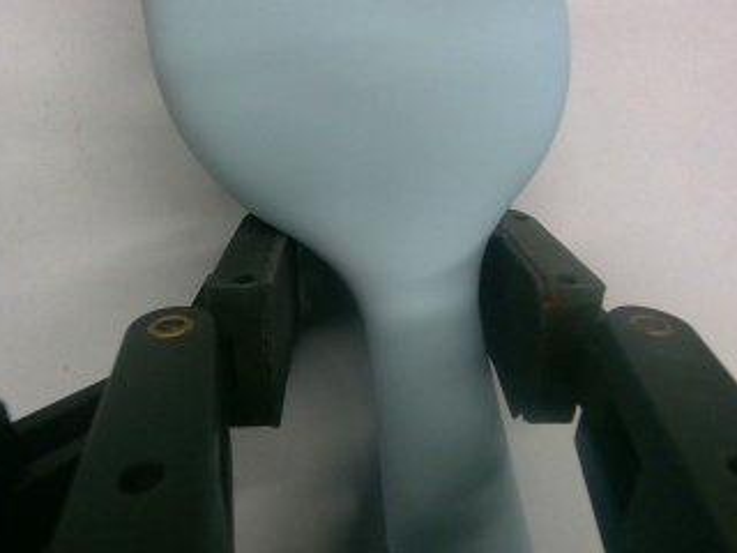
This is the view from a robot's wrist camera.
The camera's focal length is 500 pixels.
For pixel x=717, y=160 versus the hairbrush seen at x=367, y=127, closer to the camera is the hairbrush seen at x=367, y=127.
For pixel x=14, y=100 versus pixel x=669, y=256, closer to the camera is pixel x=14, y=100.
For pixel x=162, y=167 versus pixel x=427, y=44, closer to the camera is pixel x=427, y=44.
